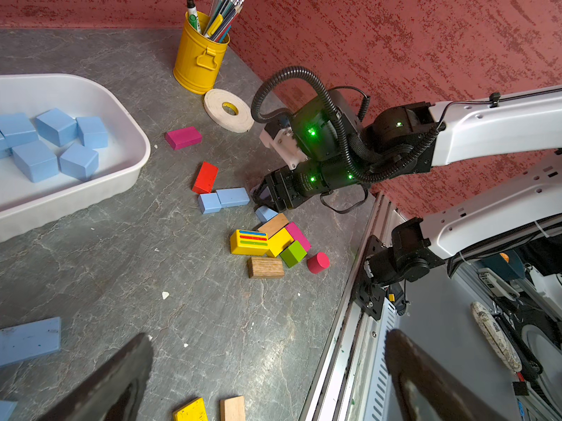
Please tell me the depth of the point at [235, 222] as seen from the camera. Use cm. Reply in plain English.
Looking through the camera, the point at [235, 222] is about 41.4 centimeters away.
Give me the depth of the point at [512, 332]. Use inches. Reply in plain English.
Measured from the camera, the point at [512, 332] is 28.7 inches away.
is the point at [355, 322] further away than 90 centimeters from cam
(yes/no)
No
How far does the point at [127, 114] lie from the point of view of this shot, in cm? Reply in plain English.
The distance between the lens and the point at [127, 114] is 32.2 centimeters.
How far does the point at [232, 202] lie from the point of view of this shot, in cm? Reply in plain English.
The point at [232, 202] sits 41.5 centimeters from the camera.
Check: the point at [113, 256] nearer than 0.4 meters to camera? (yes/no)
Yes
